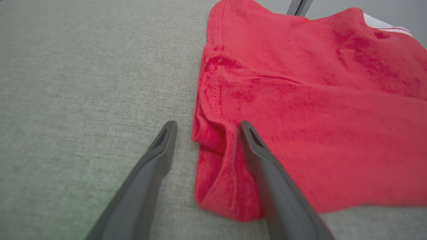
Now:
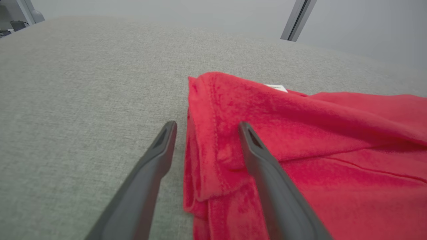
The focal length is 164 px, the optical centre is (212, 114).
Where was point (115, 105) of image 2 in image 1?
[67, 103]
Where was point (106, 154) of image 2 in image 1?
[46, 182]
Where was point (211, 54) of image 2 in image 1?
[205, 31]
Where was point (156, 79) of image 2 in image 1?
[129, 65]
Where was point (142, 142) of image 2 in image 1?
[99, 161]
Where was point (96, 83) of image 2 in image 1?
[47, 73]
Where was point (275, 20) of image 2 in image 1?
out of view
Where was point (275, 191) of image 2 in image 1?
on the gripper
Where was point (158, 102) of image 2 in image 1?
[128, 99]
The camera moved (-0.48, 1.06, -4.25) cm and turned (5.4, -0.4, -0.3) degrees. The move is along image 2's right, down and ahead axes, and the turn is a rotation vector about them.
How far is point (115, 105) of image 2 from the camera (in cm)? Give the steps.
Match in image 1: (67, 103)
Lens distortion: too large to triangulate
Depth by eye ~ 14.5 cm
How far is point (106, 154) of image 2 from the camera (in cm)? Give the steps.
Match in image 1: (46, 182)
Lens distortion: too large to triangulate
Depth by eye ~ 11.4 cm
